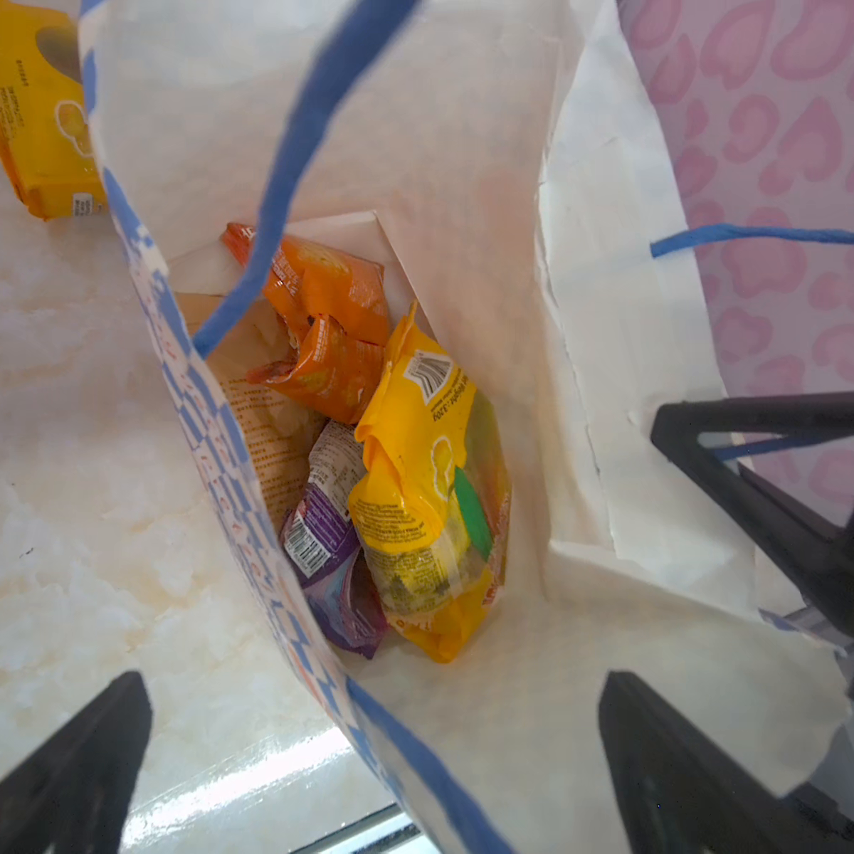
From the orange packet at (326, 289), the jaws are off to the right as seen in the photo.
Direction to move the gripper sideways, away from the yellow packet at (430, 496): left.
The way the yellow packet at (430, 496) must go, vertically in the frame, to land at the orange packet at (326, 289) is up.
